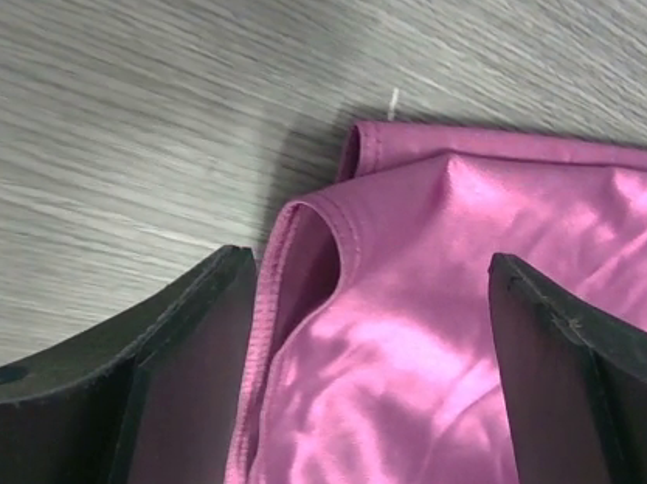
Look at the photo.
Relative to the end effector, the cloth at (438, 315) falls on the right.
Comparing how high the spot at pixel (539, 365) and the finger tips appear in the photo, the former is lower.
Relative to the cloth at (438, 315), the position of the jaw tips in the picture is higher.
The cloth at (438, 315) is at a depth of 10 inches.
